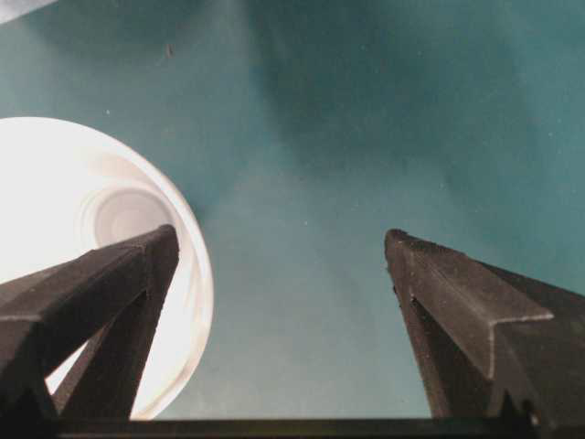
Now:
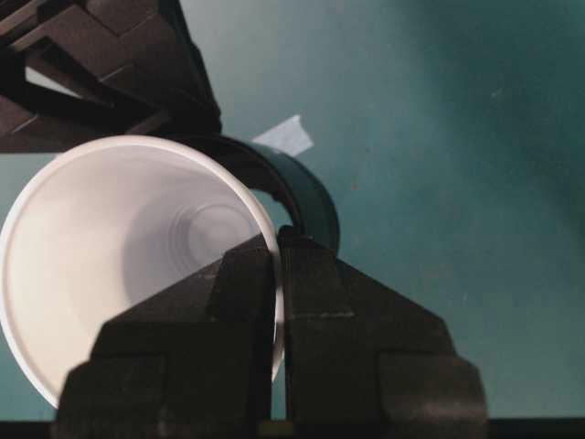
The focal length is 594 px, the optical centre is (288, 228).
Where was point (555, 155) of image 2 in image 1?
[459, 45]
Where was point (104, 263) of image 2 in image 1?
out of view
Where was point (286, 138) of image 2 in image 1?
out of view
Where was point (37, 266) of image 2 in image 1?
out of view
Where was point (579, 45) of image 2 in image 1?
out of view
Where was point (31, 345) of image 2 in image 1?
out of view
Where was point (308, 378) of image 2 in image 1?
on the gripper
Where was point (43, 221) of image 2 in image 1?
out of view
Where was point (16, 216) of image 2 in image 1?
out of view
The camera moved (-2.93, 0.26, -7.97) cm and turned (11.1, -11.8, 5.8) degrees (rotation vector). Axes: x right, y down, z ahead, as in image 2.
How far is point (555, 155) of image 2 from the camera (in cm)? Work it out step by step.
In image 1: (459, 45)
Lens distortion: small
With the camera's turn undone = (459, 45) rotated by (-11.1, 11.8, -5.8) degrees = (576, 133)
Disparity in y = 133 - 155 = -22 px
Pixels from centre = 133 - 228 = -95 px
Depth = (focal length × move down - pixels from centre × move ahead) / disparity = (594 × 0.26 - (-95) × (-7.97)) / (-22) = (154.44 - 757.15) / (-22) = -602.71 / (-22) = 27.4 cm
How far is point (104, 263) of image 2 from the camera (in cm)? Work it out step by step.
In image 1: out of view, so can't triangulate
Depth ≈ 17.0 cm
